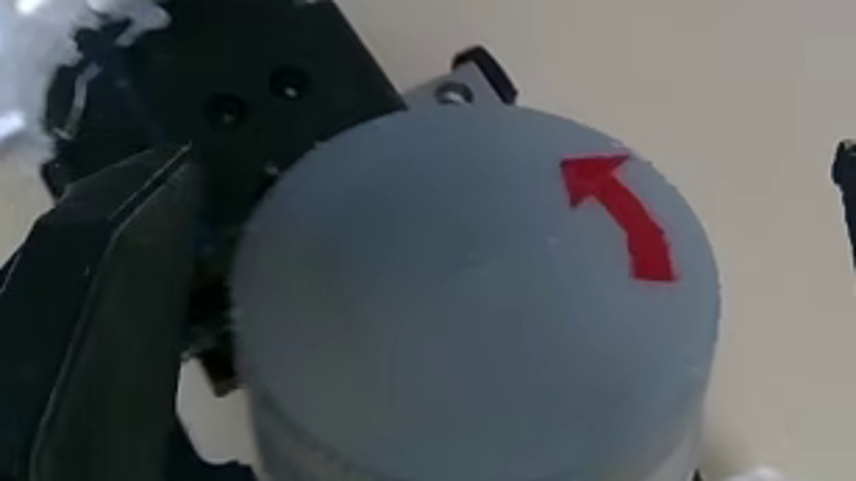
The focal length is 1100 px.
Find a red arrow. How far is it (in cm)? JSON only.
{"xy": [587, 176], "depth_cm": 11.8}
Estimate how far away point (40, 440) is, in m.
0.08
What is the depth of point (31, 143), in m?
0.17
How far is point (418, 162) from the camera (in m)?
0.12
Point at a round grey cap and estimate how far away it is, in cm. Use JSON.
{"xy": [476, 298], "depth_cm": 10.9}
